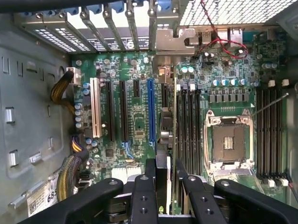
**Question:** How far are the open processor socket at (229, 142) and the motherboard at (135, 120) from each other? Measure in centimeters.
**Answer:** 14.7 cm

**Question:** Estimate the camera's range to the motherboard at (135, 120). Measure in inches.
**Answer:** 11.2 in

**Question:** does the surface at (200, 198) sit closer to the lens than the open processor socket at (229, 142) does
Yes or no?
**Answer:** Yes

